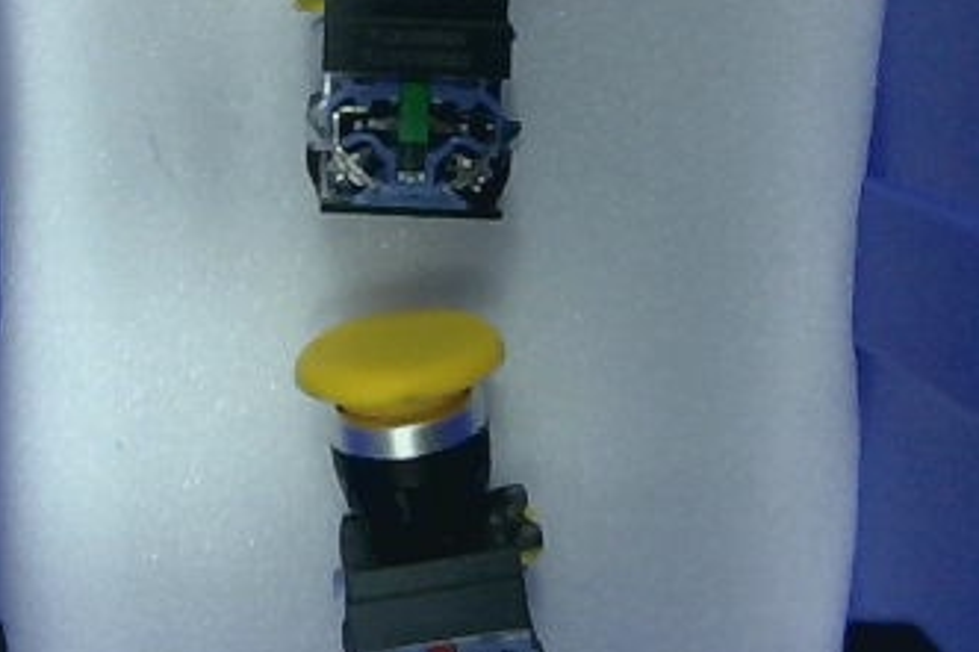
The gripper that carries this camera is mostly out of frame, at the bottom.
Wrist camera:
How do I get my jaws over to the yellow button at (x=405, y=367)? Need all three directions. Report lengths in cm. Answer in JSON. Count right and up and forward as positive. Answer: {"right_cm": 0.0, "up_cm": 1.1, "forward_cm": 8.5}
